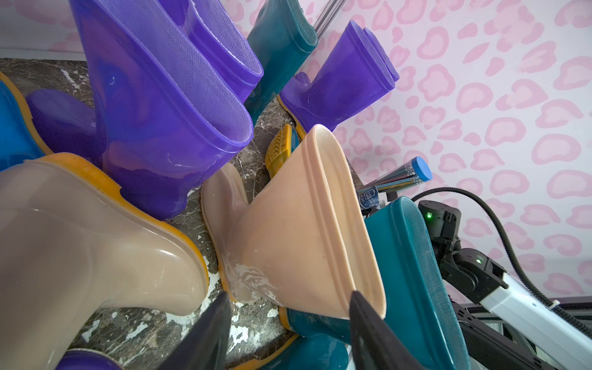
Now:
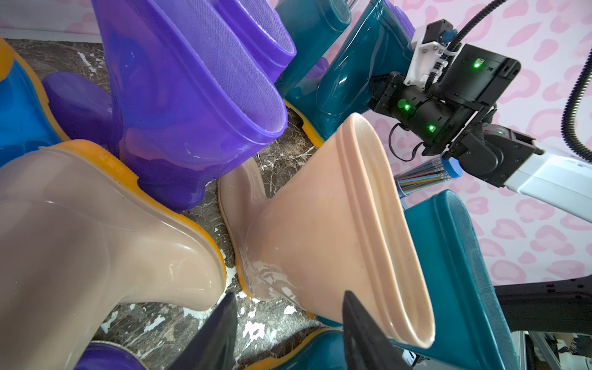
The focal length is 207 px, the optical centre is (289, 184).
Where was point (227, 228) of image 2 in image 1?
[210, 236]
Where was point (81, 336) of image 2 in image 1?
[62, 337]
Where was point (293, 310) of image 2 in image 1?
[276, 313]
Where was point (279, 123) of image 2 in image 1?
[246, 134]
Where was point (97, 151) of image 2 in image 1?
[81, 163]
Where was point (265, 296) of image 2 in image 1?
[248, 299]
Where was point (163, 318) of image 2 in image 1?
[145, 325]
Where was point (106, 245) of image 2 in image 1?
[89, 251]
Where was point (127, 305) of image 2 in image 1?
[109, 312]
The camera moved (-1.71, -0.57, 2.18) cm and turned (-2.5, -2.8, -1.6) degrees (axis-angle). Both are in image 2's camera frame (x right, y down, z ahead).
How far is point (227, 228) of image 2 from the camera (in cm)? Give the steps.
Match in image 1: (210, 236)
Lens distortion: small
Corrected for the turn = (210, 236) rotated by (2.5, 2.8, 1.6) degrees = (221, 224)
Parallax in x = 221 - 227 = -6 px, too small to triangulate
Estimated depth ≈ 34.9 cm
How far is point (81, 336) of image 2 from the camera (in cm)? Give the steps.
Match in image 1: (62, 337)
Lens distortion: small, but non-square pixels can throw off triangulation
Estimated depth ≈ 14.4 cm
